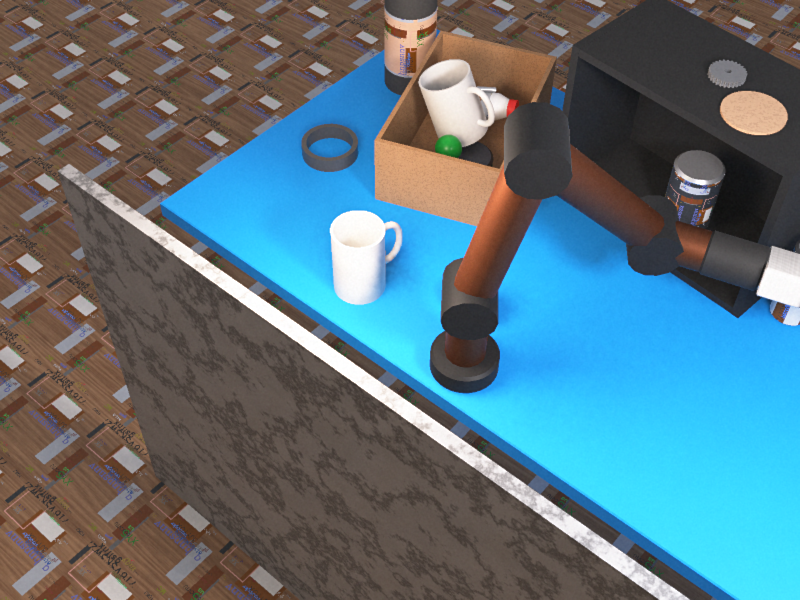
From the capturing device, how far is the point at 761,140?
1.33 metres

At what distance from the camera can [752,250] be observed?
1314mm

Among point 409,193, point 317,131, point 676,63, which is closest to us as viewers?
point 676,63

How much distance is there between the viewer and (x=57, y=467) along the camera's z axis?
6.811ft

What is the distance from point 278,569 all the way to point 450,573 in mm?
599

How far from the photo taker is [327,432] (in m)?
1.36

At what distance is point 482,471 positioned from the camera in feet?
3.75

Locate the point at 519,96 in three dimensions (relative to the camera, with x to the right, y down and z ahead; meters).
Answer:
(0.203, -0.345, 1.774)

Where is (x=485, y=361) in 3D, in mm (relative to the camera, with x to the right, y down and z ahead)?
(114, 82, 1396)

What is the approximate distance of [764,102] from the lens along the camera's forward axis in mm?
1369

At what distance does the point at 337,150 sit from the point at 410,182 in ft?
0.62

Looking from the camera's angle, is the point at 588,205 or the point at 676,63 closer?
the point at 588,205

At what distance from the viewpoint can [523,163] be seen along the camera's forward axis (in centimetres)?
109.9

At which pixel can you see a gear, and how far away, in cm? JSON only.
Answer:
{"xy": [727, 73], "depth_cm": 140.1}

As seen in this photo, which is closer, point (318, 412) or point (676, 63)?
point (318, 412)

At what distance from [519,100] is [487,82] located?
6.2 centimetres

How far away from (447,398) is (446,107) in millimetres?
478

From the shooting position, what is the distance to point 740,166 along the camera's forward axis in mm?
1586
